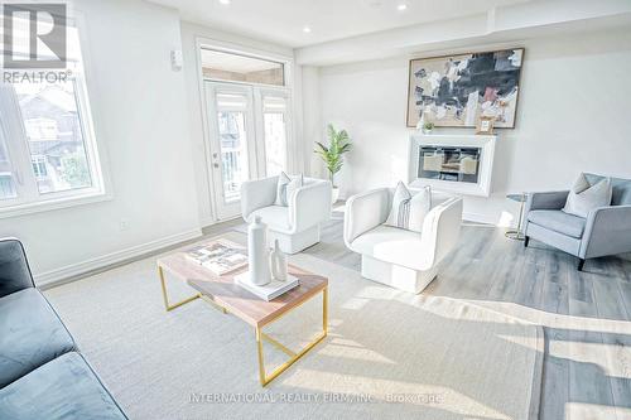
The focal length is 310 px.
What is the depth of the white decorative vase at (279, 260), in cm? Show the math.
Edges: (276, 239), (280, 281)
True size ≈ 26.4 cm
Apparent size = √((280 - 276)² + (281 - 239)²) = 42 px
Distance = focal length · true size / apparent size = 310 · 26.4 / 42 = 194.9 cm
